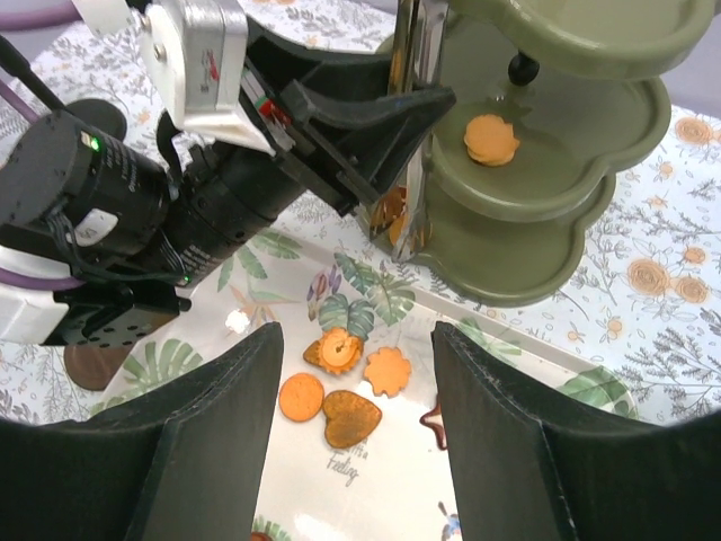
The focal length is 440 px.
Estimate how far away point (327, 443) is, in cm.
39.3
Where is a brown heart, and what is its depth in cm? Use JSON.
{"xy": [354, 416], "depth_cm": 39.1}
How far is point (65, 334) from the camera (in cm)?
26.9
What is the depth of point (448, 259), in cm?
45.7
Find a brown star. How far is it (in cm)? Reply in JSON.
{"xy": [432, 419], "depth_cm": 38.9}
